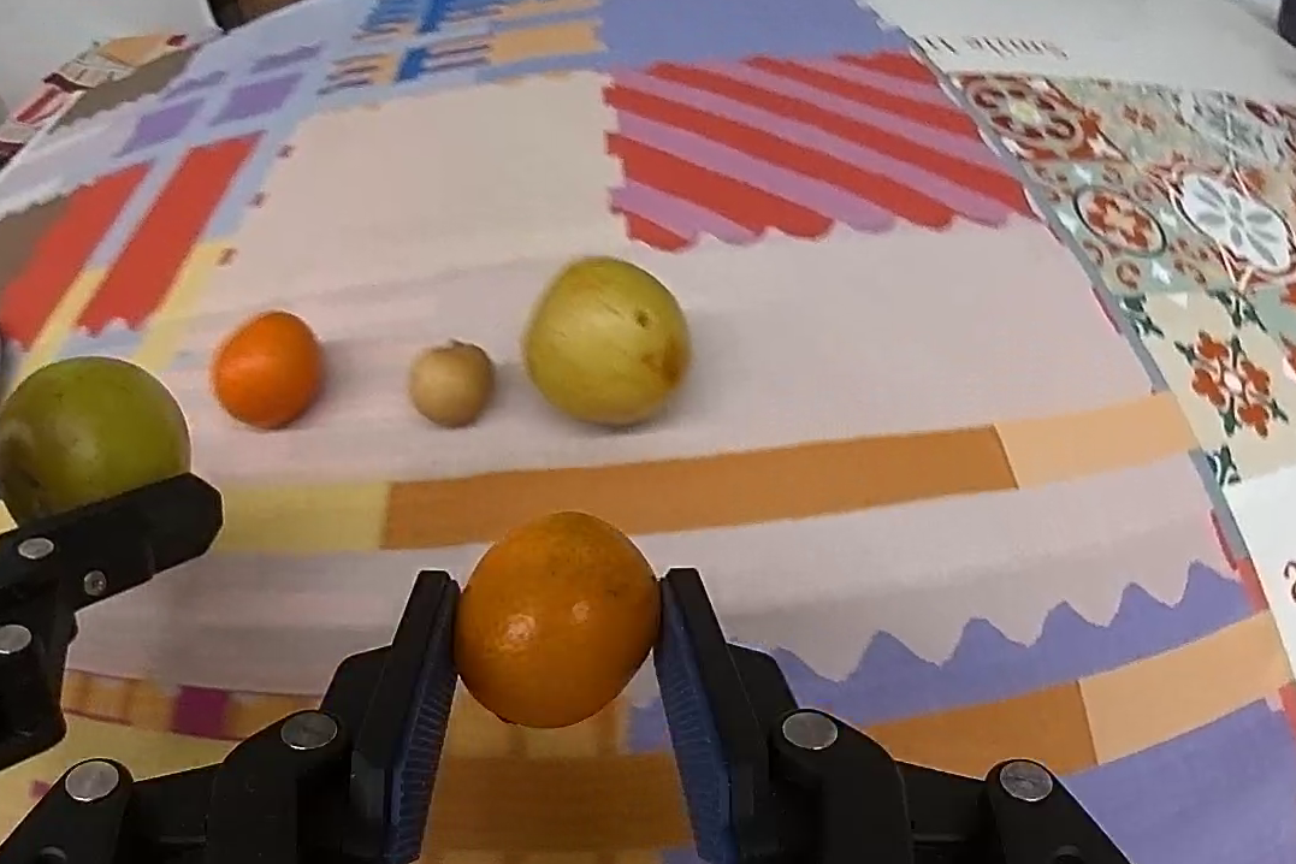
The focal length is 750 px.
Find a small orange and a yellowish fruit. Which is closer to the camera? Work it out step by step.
Small orange: pixel (555, 625), depth ≈ 10.0 cm
Yellowish fruit: pixel (448, 385), depth ≈ 22.6 cm
Comparison: 10.0 < 22.6
Closer to the camera: small orange
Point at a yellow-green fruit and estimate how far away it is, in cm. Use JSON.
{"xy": [87, 428], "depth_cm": 13.1}
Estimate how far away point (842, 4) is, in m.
0.437
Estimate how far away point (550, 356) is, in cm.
20.9
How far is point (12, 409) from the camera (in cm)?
12.9
